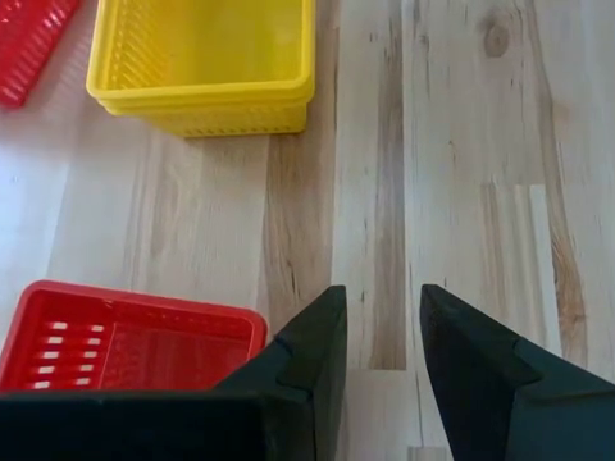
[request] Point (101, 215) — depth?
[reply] 281 mm, roughly.
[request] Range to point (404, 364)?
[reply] Roughly 231 mm from the viewpoint.
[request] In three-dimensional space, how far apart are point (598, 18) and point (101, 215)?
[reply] Estimated: 364 mm.
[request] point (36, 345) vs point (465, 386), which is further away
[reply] Probably point (36, 345).
